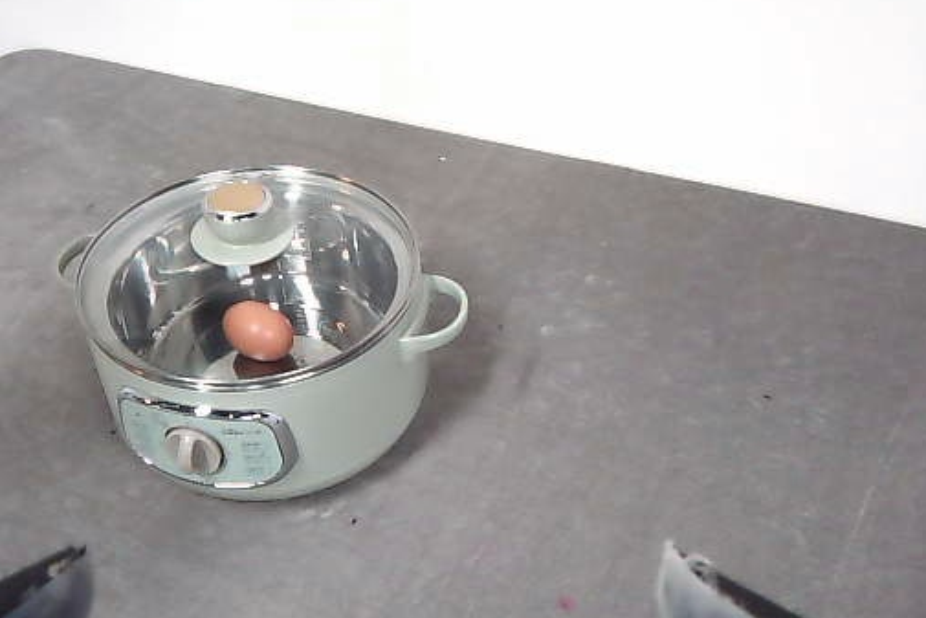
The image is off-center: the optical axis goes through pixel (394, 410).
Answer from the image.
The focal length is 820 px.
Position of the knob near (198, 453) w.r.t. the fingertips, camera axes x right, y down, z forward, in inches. -4.9, 0.1, 15.5
